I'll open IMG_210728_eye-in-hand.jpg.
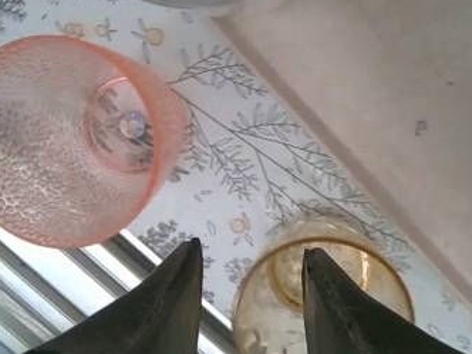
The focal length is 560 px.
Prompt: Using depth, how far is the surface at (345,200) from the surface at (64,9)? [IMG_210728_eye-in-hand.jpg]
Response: That's roughly 17.5 centimeters.

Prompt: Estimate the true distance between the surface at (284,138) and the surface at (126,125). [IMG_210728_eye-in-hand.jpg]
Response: About 8.4 centimeters apart.

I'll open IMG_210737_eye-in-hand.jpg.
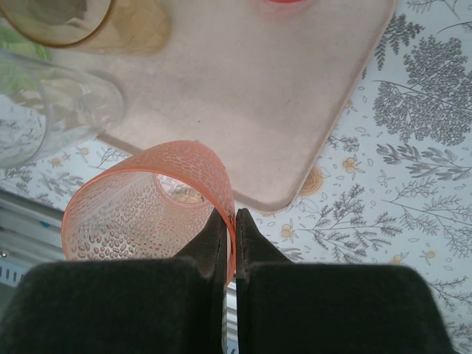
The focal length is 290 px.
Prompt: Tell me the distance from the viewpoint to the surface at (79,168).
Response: The surface at (79,168) sits about 35.8 centimeters away.

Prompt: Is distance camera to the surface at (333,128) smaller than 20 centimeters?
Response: No

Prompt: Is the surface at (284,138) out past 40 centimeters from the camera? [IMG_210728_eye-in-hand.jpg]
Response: No

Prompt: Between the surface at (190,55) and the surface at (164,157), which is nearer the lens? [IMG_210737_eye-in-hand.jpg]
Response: The closer one is the surface at (164,157).

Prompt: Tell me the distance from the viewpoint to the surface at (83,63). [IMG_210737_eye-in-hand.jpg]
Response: Somewhere near 32.0 centimeters.

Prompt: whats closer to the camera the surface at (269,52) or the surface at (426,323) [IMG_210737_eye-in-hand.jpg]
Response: The surface at (426,323), I think.

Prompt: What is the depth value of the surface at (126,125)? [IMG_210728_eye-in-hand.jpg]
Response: Close to 29.8 centimeters.

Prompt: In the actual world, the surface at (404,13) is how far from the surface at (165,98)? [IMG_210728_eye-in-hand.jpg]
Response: Around 12.2 centimeters.

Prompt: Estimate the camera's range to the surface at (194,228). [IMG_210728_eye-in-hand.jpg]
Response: It's about 30.3 centimeters away.

